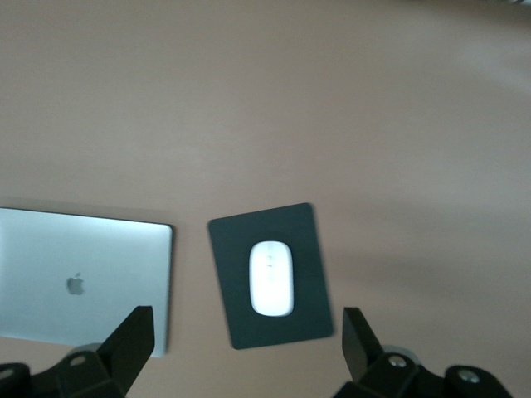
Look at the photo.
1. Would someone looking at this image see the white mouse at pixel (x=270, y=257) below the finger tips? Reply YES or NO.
NO.
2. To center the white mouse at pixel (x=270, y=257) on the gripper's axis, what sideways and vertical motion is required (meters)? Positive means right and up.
(0.013, -0.041)
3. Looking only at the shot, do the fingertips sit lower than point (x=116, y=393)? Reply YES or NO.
NO.
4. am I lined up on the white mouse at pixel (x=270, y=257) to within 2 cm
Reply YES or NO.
NO.
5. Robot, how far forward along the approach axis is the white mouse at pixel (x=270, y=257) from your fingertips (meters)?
0.291
